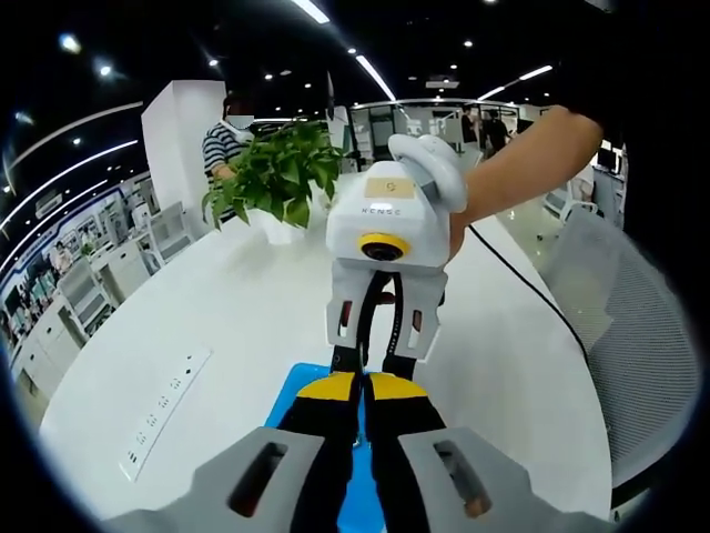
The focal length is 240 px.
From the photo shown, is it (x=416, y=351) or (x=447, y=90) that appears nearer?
(x=416, y=351)

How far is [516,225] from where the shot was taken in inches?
91.28

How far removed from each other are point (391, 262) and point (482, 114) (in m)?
6.101

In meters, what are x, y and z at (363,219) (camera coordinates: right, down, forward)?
(0.002, -0.023, 0.113)

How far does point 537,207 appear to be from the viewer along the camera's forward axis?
2.783 m

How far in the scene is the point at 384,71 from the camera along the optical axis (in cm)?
357.7

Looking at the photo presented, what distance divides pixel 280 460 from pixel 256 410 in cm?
24.4

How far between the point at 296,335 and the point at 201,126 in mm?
3357

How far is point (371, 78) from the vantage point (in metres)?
3.803

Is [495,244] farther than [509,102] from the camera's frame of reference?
No

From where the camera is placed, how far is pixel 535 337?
0.255 meters

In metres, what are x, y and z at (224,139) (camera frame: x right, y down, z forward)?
(-0.821, -0.775, 1.094)

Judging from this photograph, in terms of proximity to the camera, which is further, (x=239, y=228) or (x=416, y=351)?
(x=239, y=228)

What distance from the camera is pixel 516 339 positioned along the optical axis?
263 millimetres

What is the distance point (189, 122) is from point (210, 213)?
9.517 feet

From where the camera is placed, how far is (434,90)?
14.008ft

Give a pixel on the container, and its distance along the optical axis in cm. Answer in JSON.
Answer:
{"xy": [286, 391], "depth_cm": 20.4}

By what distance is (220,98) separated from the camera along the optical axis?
2.320m
